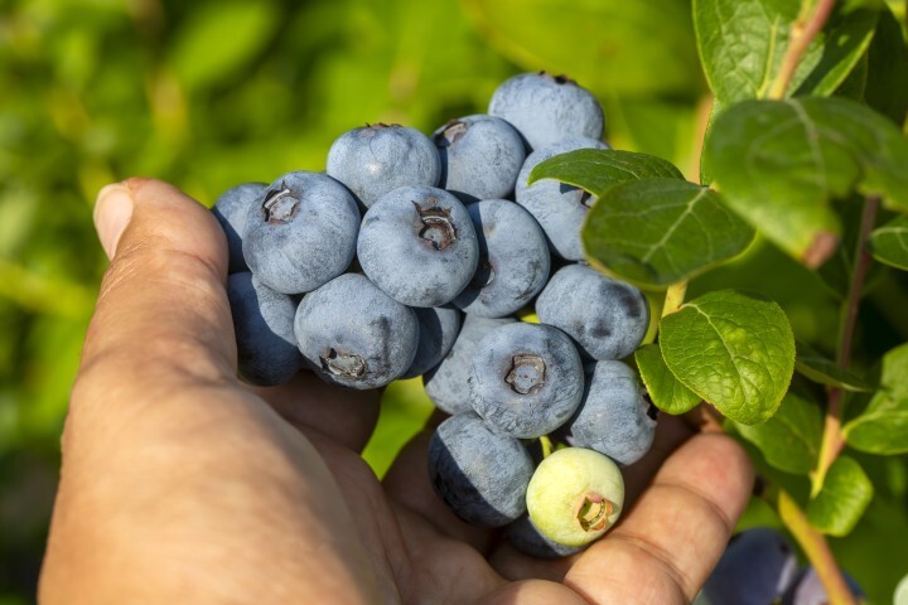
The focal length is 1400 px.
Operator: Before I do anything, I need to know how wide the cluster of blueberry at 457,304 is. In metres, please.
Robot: Looks like 0.063 m.
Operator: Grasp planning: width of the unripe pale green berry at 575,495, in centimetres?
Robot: Maybe 1.5 cm.
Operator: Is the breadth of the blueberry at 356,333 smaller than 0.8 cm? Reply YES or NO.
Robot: NO.
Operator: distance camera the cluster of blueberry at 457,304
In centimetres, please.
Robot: Roughly 21.6 cm.
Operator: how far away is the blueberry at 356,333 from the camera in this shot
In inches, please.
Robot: 8.0 in or so.
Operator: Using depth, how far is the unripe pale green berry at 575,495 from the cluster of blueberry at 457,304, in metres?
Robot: About 0.035 m.
